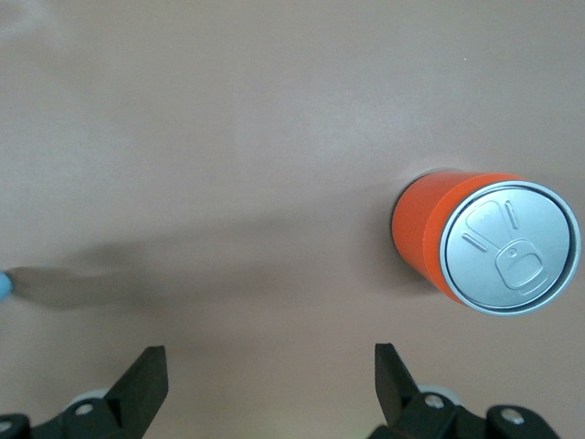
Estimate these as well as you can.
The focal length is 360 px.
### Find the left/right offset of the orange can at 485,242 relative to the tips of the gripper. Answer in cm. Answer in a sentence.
I need to move sideways to line up with the orange can at 485,242, and the move is 24.3 centimeters to the right.

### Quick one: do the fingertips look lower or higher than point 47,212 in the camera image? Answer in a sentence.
In the camera image, the fingertips appear lower than point 47,212.

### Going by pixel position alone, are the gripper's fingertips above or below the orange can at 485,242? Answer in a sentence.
The gripper's fingertips appear below the orange can at 485,242 in the frame.

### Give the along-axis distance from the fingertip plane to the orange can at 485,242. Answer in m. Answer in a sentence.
Measured along the approach axis, the fingertips are short of the orange can at 485,242 by 0.259 meters.

